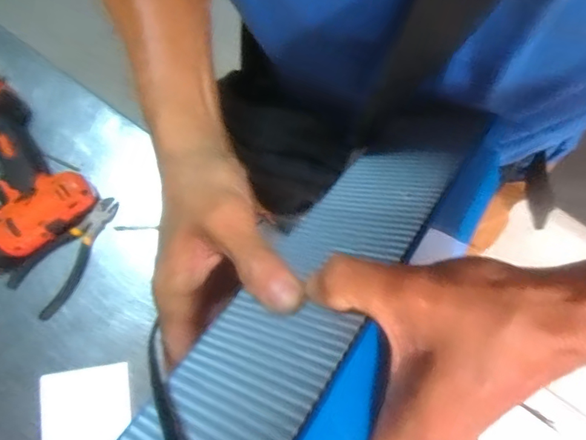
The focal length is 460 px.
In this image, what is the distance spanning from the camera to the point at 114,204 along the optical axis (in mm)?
545

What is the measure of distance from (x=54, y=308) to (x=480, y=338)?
48.5cm

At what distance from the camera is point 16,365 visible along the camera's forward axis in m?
0.508

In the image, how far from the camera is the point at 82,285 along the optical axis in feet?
1.727

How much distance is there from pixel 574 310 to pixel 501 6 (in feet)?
0.430

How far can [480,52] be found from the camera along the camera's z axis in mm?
239

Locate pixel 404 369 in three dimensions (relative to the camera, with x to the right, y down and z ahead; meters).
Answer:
(0.049, 0.066, 0.207)

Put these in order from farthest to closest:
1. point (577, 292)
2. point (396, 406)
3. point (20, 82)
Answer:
point (20, 82), point (396, 406), point (577, 292)

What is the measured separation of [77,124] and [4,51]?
14.1 cm

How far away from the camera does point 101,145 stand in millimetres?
565

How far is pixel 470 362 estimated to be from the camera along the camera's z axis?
0.193m

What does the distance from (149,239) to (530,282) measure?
1.441 ft

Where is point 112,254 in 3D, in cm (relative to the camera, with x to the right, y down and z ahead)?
(-21.4, 4.0, 53.4)

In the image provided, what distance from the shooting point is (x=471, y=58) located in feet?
0.810

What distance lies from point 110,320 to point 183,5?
0.371 metres

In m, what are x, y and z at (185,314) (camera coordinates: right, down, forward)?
(-0.058, 0.050, 0.244)

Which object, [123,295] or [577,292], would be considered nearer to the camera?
[577,292]

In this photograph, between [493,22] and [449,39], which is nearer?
[493,22]

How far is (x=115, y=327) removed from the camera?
525mm

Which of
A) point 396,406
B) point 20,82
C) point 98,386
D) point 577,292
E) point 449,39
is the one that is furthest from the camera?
point 20,82

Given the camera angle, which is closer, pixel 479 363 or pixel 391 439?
pixel 479 363

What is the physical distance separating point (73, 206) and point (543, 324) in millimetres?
477

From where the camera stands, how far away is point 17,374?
0.509 m
